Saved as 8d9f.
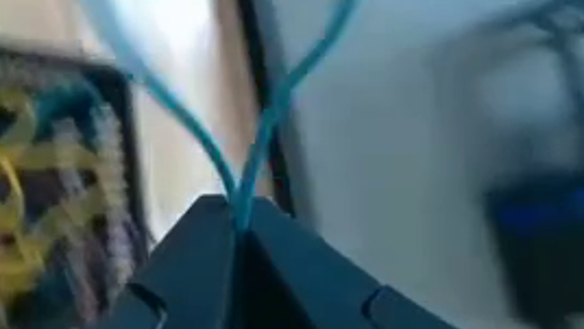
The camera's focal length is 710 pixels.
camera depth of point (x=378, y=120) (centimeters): 226
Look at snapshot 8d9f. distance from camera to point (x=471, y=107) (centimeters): 278
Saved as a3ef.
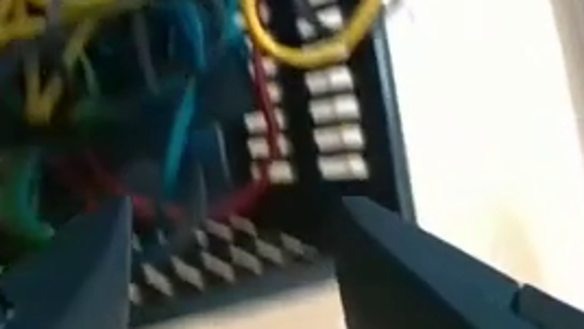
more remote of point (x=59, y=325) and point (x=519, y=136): point (x=519, y=136)
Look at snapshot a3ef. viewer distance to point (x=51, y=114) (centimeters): 14
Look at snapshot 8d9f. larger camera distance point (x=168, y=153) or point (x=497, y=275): point (x=497, y=275)
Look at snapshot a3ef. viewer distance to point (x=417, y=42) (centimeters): 24
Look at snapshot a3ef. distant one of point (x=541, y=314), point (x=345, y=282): point (x=345, y=282)
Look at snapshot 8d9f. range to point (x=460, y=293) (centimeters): 238
